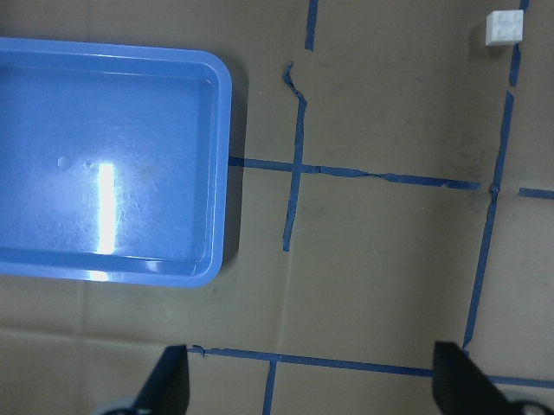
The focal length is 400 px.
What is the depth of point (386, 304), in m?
0.49
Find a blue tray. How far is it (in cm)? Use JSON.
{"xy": [114, 131], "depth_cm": 46.8}
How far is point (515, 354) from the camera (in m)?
0.50
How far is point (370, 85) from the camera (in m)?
0.46
